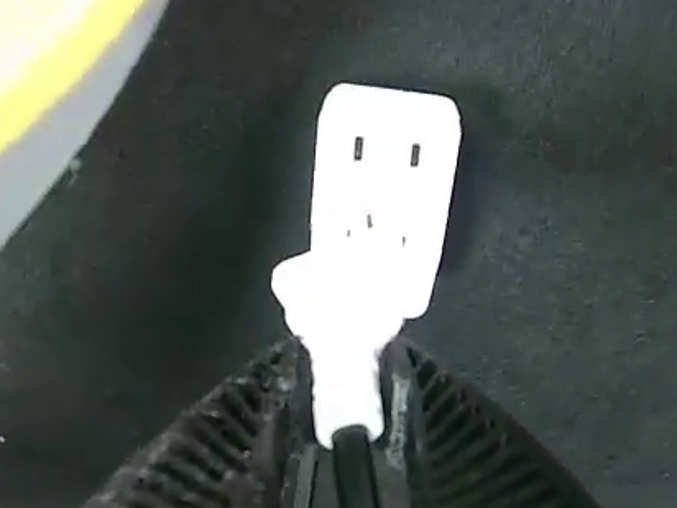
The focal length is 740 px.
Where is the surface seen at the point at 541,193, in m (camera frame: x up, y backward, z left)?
(0.015, -0.176, -0.049)

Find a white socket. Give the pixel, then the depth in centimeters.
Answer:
(385, 186), 16.2 centimeters

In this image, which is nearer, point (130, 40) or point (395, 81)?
point (130, 40)

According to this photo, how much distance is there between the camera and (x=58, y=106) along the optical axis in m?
0.103

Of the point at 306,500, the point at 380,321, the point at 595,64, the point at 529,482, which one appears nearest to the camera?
the point at 529,482

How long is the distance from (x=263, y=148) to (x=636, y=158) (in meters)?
0.087

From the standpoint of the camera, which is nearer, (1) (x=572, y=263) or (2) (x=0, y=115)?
(2) (x=0, y=115)

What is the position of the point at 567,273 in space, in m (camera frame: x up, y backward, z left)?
(-0.005, -0.185, -0.058)

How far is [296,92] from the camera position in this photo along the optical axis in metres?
0.172

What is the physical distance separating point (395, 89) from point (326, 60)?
1.7 centimetres

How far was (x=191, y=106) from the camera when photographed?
17.7 centimetres

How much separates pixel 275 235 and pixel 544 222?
0.220 feet

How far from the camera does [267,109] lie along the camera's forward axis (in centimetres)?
17.5

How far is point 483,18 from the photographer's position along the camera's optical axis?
0.526 ft

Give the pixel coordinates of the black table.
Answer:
[664,129]

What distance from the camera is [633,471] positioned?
0.692ft

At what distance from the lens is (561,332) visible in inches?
7.60

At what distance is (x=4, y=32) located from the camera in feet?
0.332

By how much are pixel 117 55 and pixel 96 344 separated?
0.118 meters
